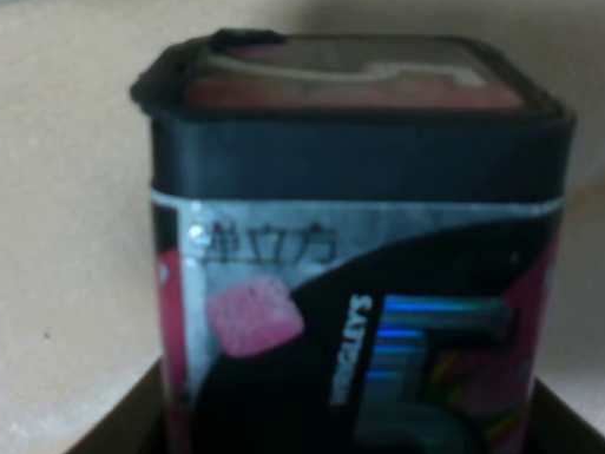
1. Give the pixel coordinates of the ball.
I can't answer that: there isn't a ball in the photo.
